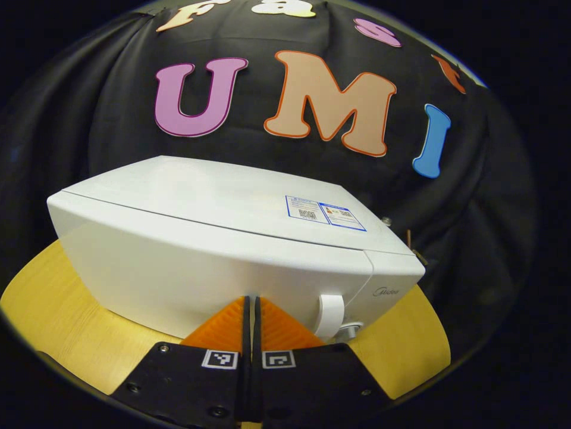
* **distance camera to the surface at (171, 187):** 0.163 m.
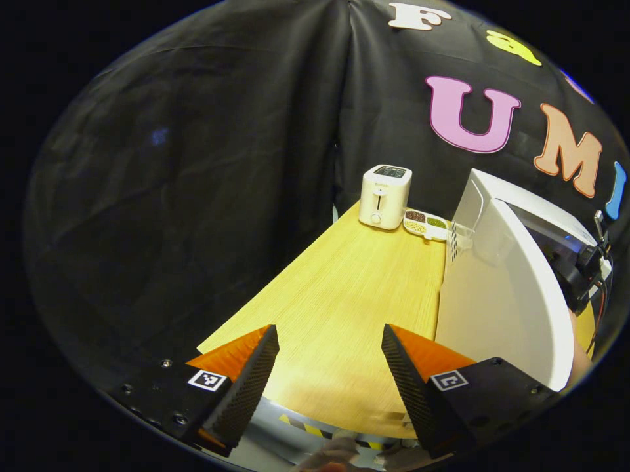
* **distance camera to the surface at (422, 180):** 0.655 m.
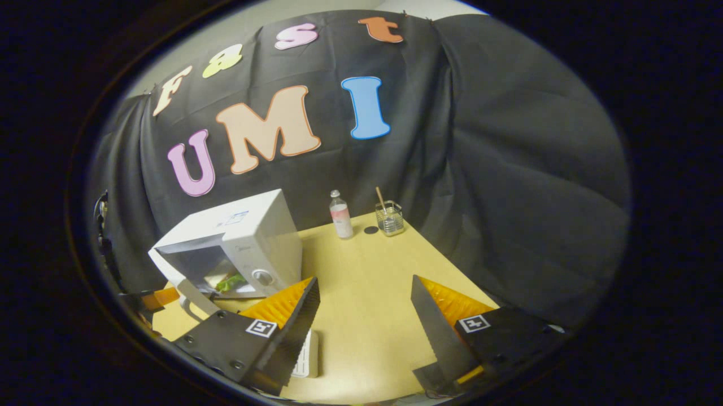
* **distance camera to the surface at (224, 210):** 0.435 m.
